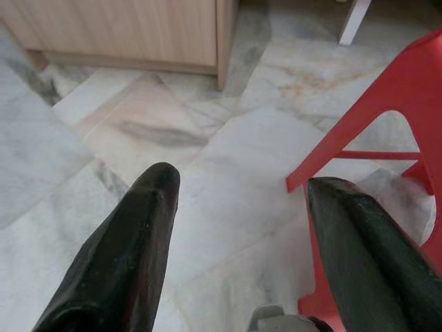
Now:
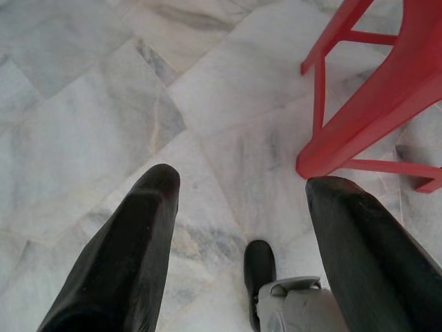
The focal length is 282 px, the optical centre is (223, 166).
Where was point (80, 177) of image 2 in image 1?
out of view
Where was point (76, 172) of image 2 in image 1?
out of view
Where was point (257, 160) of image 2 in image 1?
[249, 311]
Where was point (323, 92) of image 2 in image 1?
hidden
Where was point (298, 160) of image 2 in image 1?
[301, 308]
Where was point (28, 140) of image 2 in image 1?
out of view
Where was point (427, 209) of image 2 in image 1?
out of view
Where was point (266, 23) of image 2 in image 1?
[242, 134]
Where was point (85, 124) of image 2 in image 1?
[26, 279]
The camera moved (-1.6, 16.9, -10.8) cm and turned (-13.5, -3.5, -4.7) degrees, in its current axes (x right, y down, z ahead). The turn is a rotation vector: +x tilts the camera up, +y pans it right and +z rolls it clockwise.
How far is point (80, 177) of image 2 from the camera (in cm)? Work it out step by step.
In image 1: out of view, so can't triangulate
Estimated depth ≈ 70.9 cm
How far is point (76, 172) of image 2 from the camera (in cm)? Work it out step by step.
In image 1: out of view, so can't triangulate
Estimated depth ≈ 71.2 cm
